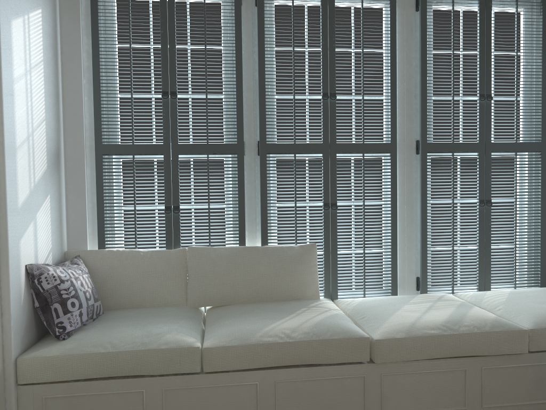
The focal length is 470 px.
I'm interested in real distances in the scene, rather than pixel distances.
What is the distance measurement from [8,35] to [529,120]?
120 inches

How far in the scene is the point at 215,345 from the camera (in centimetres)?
211

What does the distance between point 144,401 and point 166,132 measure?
147 centimetres

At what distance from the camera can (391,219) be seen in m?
2.97

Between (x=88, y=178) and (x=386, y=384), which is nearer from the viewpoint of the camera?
(x=386, y=384)

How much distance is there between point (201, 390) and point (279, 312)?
59 cm

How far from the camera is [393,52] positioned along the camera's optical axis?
2930 millimetres

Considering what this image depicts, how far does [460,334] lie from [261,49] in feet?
6.26

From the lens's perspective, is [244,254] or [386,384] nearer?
[386,384]

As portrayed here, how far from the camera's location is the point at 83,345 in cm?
210

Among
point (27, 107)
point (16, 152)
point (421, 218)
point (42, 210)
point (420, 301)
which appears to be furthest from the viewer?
point (421, 218)

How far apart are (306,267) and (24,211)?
59.7 inches

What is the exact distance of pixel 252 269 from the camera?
2.74 meters

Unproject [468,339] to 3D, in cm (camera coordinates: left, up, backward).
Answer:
(-92, -63, -223)

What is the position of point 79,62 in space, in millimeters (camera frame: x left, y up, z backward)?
(1115, 820, -2728)

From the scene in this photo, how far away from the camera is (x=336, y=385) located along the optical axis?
86.4 inches

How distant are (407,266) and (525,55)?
1548mm

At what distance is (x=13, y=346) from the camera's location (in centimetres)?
200

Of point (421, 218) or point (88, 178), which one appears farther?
point (421, 218)

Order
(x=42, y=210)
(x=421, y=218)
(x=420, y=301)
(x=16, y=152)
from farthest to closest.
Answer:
1. (x=421, y=218)
2. (x=420, y=301)
3. (x=42, y=210)
4. (x=16, y=152)

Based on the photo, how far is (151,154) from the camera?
2.77 metres

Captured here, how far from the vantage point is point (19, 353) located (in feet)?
6.73

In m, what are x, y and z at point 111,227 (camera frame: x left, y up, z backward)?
(0.94, -0.13, -2.77)
